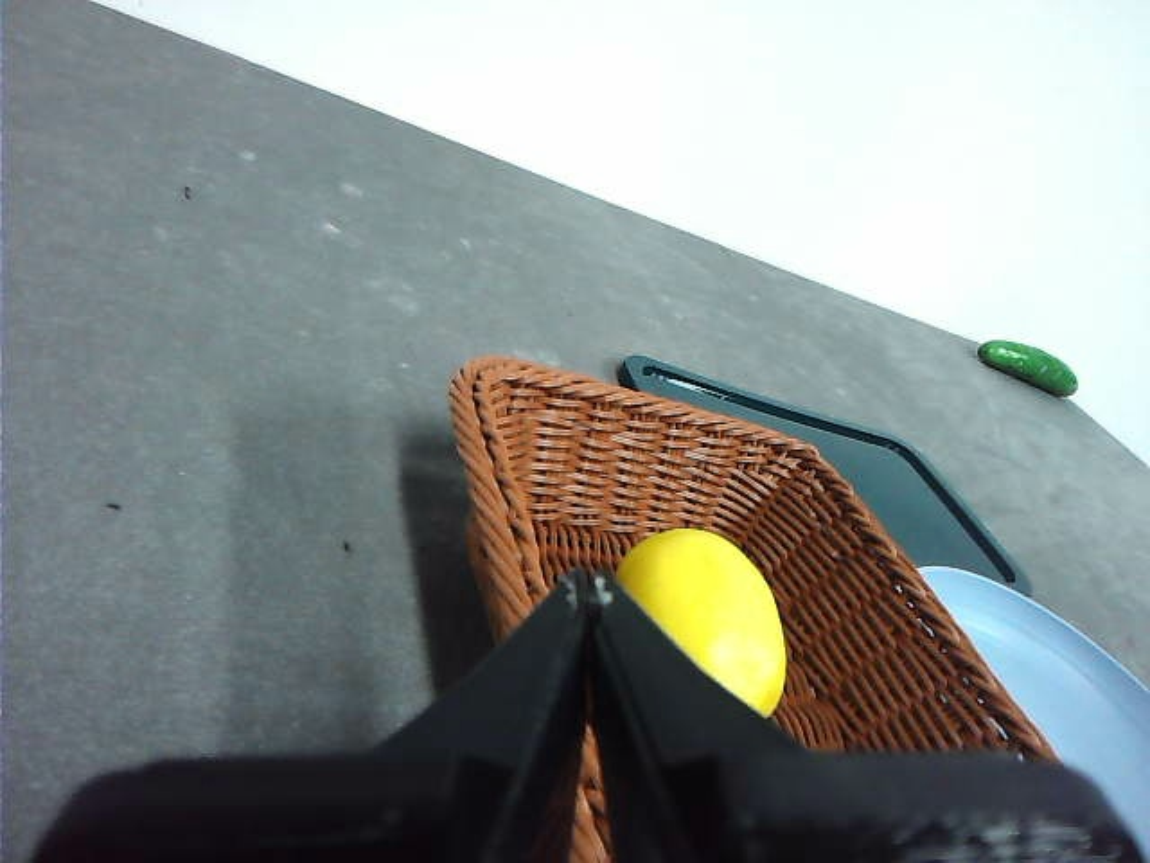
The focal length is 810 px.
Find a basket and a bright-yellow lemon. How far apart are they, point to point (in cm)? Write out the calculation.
Basket: at (593, 452), depth ~ 34.1 cm
Bright-yellow lemon: at (710, 613), depth ~ 25.1 cm
Offset across the image ~ 5.9 cm
Depth offset = 34.1 - 25.1 = 9.0 cm
Total distance = sqrt(offset across the image**2 + depth offset**2) = sqrt(5.9**2 + 9.0**2) = 10.8 cm
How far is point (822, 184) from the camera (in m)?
0.877
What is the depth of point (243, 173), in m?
0.490
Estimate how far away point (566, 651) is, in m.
0.103
